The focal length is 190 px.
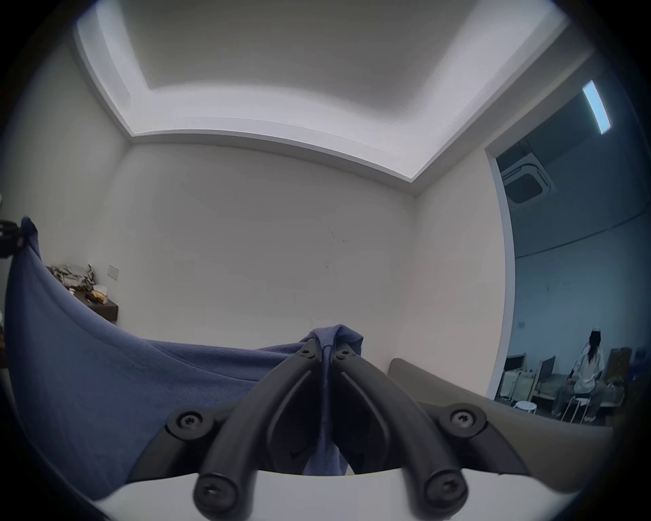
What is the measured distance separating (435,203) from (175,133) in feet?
7.889

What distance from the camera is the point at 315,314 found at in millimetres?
1279

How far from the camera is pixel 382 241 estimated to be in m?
1.472

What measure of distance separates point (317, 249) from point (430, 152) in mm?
1324

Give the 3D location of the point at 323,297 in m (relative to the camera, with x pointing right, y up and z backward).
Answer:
(-0.013, -0.249, -1.311)

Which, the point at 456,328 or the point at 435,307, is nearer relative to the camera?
the point at 456,328

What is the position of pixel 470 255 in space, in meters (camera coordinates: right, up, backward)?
(0.812, 0.033, -0.882)

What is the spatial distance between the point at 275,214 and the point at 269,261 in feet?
1.138

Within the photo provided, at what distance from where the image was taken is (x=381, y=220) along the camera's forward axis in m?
1.509

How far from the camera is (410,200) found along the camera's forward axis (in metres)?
1.613

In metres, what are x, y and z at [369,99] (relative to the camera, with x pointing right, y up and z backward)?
(0.342, 1.244, -1.120)

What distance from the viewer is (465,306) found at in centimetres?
83.8

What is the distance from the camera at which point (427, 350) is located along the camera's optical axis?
1.024 metres

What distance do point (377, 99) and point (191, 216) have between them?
5.579ft

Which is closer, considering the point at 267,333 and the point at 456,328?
the point at 456,328

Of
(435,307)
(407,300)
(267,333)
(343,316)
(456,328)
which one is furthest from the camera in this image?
(407,300)

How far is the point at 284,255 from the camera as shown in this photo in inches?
52.00

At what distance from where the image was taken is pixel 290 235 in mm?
1353

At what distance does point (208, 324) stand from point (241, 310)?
272 mm

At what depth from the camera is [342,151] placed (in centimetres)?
149.9

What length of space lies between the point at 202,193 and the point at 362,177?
135.7 cm

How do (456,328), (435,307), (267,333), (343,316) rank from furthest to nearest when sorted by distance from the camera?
(343,316), (267,333), (435,307), (456,328)
